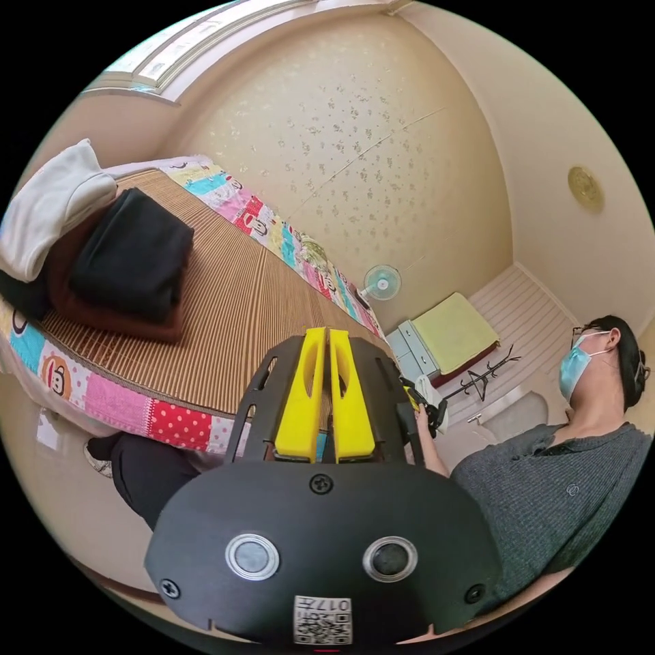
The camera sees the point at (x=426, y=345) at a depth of 2.41 meters.
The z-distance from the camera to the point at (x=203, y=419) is 0.27 meters.
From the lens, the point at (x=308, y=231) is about 1.56 meters away.
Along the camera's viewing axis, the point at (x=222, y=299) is 0.47 meters out.
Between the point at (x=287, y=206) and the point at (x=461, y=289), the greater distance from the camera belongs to the point at (x=461, y=289).
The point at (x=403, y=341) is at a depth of 2.62 meters.
